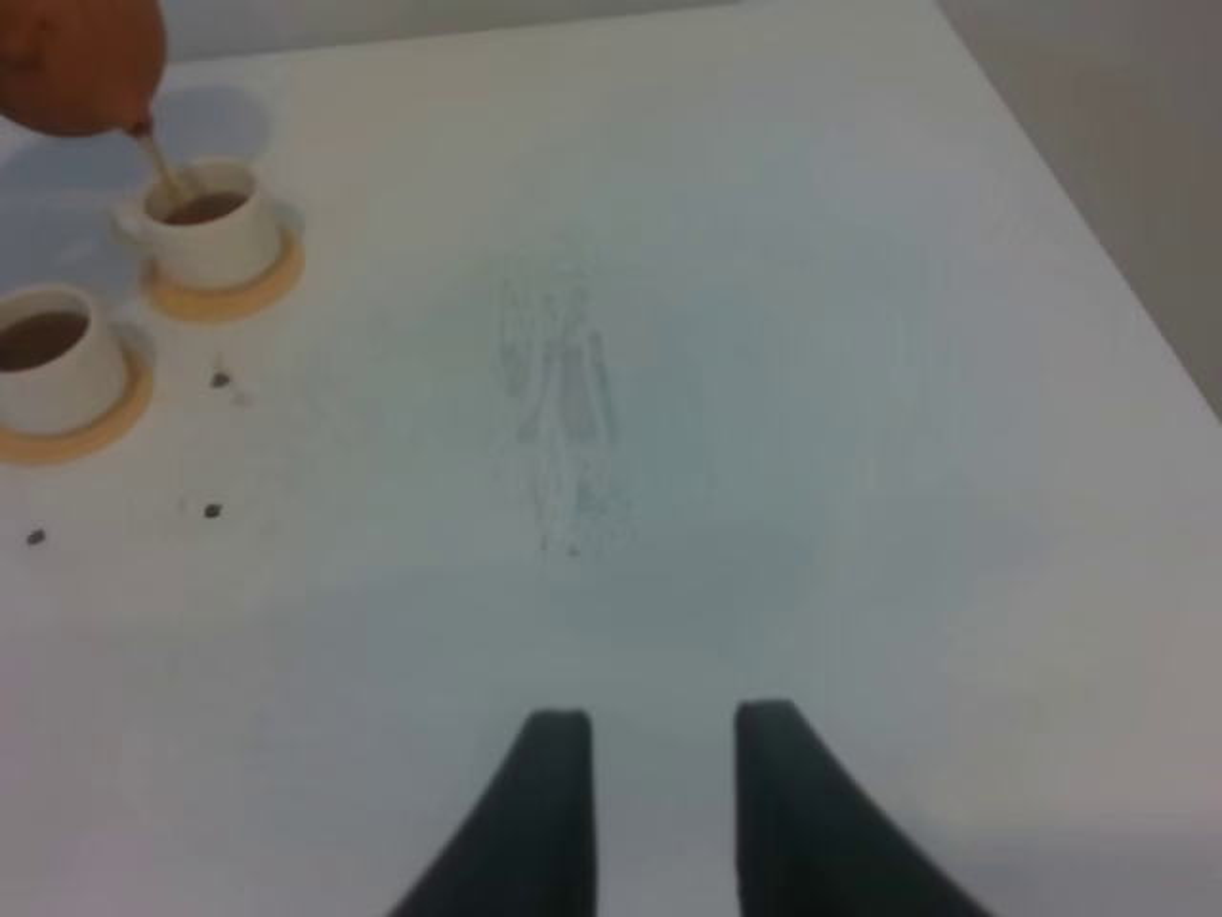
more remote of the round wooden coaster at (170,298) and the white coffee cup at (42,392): The round wooden coaster
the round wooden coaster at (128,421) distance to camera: 48 centimeters
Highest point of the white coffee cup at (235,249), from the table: 4 centimeters
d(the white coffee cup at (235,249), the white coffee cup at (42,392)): 11 centimeters
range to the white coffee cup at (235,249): 51 centimeters
